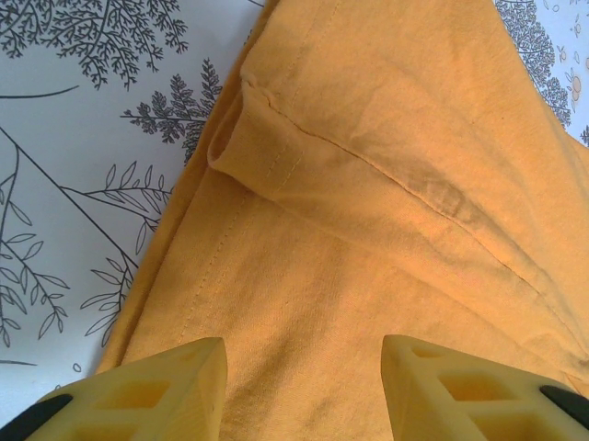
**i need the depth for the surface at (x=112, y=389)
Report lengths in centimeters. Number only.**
6.7

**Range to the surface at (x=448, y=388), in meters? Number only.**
0.071

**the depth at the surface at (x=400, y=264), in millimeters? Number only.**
161

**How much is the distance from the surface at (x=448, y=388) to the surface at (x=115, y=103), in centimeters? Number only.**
11.4

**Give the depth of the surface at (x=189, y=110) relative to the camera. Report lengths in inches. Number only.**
4.6

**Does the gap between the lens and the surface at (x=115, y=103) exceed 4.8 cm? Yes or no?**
Yes.

